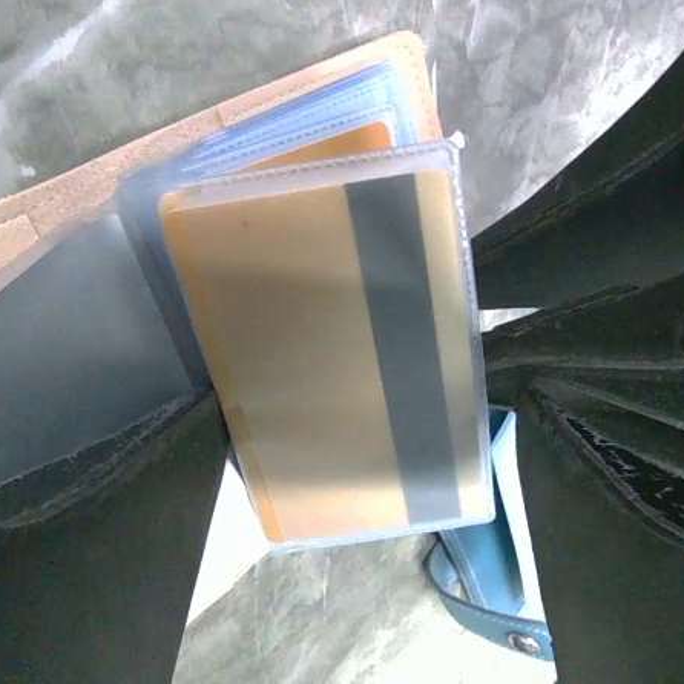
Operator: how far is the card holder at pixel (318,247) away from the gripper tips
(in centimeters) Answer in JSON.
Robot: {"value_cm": 4.7}
